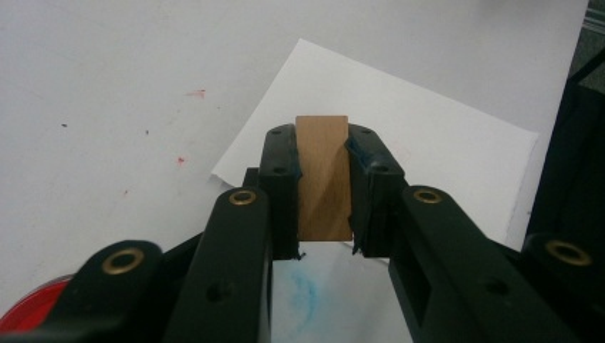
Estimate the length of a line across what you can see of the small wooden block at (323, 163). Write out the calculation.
Actual size ≈ 3.9 cm
Edge pixels: (322, 115), (325, 240)
Apparent size = √((325 − 322)² + (240 − 115)²) = 125 px
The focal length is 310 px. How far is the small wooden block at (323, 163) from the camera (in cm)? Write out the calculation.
Depth = focal length × actual size / apparent size = 310 × 3.9 / 125 = 9.7 cm
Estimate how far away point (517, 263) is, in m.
0.07
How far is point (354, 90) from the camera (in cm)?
18.4
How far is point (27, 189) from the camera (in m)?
0.17
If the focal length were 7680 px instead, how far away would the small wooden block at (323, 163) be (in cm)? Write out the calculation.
Depth = focal length × actual size / apparent size = 7680 × 3.9 / 125 = 239.6 cm
